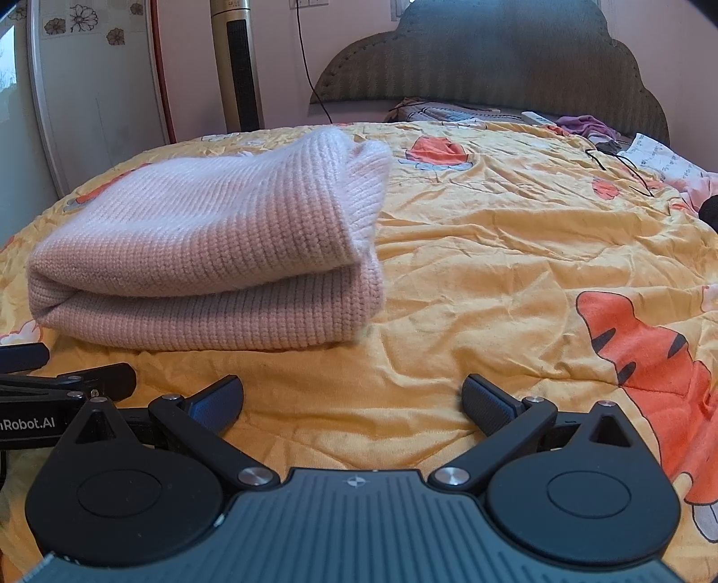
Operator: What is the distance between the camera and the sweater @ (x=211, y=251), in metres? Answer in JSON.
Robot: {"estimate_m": 0.132}
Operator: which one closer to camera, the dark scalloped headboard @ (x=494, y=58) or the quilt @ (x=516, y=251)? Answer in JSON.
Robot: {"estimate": "quilt"}
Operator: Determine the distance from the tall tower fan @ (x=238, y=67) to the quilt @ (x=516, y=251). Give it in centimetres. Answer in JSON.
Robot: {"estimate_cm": 103.9}
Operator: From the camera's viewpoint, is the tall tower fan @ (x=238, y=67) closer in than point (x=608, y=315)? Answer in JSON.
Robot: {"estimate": false}
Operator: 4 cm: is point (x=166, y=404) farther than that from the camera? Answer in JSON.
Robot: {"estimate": true}
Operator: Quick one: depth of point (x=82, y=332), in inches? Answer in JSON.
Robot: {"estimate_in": 5.9}
